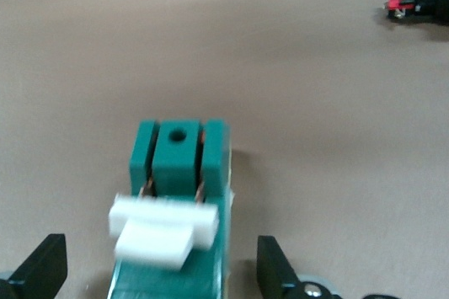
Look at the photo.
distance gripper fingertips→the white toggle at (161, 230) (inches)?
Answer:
2.1in from the fingertips.
